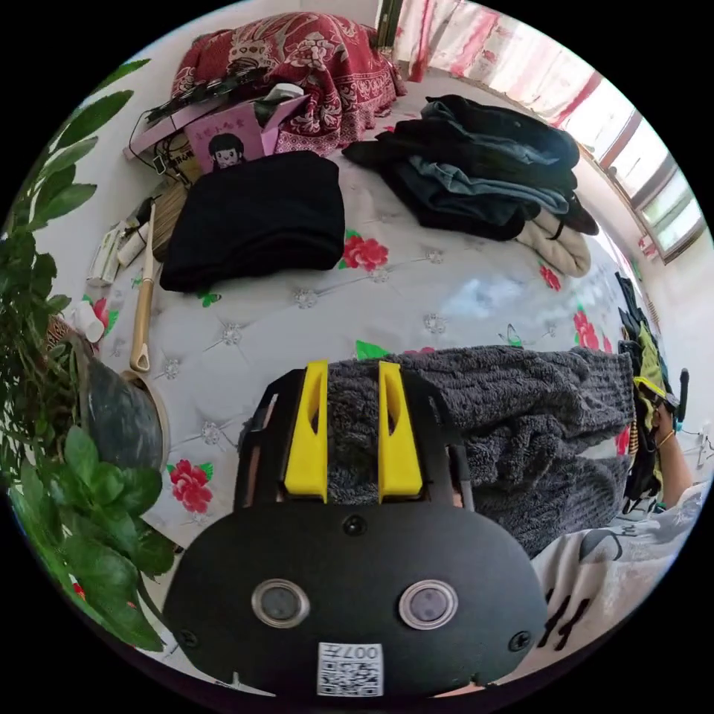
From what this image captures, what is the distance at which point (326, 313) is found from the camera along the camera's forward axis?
0.830 ft

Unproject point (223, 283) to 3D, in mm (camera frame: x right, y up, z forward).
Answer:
(-197, 116, 250)

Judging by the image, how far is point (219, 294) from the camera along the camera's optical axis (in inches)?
9.70

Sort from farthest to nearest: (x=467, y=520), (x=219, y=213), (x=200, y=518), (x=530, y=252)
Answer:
1. (x=530, y=252)
2. (x=219, y=213)
3. (x=200, y=518)
4. (x=467, y=520)

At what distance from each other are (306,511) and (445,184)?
1.209 ft

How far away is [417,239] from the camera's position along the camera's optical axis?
0.30 m

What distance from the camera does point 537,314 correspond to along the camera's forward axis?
11.68 inches

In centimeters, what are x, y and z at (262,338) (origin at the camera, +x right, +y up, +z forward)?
(-11.9, 3.1, 23.9)

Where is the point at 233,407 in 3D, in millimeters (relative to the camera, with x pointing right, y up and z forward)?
(-151, -52, 218)

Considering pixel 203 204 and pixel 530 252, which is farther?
pixel 530 252

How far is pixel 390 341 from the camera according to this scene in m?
0.25

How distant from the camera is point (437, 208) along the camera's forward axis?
0.822ft

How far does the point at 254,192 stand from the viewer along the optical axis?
0.740 ft

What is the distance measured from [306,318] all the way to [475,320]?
0.773 ft

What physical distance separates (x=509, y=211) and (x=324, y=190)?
305 millimetres

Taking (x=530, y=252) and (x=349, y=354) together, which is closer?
(x=349, y=354)

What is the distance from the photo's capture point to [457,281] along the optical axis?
28.7 cm

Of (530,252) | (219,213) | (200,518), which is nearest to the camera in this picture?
(200,518)

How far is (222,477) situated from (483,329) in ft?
1.32

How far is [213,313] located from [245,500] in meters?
0.27

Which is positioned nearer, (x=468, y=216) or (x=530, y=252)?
(x=468, y=216)

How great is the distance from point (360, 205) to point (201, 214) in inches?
10.53

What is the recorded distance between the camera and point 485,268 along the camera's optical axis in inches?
11.91
